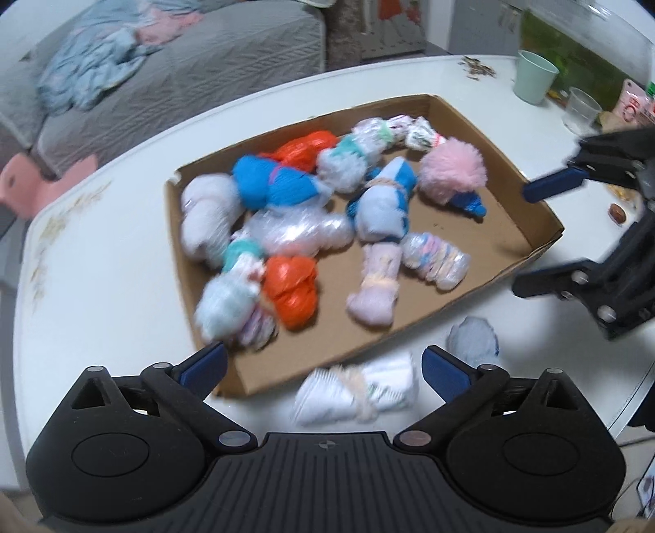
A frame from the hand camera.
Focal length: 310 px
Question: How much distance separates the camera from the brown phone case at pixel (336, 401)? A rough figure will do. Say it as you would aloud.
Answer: Not in the image.

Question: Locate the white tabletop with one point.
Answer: (102, 287)

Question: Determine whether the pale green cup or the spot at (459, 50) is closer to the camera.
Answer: The pale green cup.

